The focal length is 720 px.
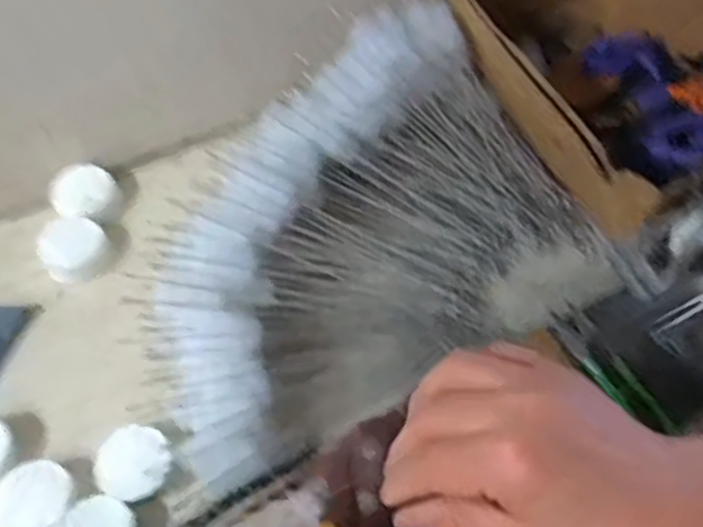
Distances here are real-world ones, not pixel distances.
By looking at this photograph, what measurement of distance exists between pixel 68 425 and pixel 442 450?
34.3 centimetres

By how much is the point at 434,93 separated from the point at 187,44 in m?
0.202

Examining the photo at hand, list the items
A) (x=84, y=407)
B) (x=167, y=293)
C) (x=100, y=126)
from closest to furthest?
(x=167, y=293) < (x=84, y=407) < (x=100, y=126)

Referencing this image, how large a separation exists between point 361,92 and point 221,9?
12.8cm

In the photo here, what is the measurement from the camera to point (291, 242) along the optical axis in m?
0.518

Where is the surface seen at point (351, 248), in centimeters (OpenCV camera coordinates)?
(0.2, -1.1, 53.3)

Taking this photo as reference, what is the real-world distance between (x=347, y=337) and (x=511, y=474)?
0.258 metres

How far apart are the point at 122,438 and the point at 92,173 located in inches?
8.96

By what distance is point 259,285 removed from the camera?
0.502m

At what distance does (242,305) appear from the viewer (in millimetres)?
493

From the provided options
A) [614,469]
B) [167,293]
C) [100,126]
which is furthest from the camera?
[100,126]

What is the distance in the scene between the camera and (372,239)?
54.1 centimetres

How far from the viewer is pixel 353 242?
534 millimetres

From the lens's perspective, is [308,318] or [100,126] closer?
[308,318]

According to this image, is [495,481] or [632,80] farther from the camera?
[632,80]

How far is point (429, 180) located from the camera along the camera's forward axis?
56.8 cm

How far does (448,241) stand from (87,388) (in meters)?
0.292

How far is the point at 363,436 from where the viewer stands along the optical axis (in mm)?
433

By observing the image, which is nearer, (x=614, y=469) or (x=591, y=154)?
(x=614, y=469)

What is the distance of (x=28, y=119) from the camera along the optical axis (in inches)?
22.08

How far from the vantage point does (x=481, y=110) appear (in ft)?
1.956

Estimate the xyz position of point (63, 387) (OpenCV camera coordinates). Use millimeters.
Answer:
(-207, 90, 542)

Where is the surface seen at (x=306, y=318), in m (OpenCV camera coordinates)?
(-0.030, 0.038, 0.511)
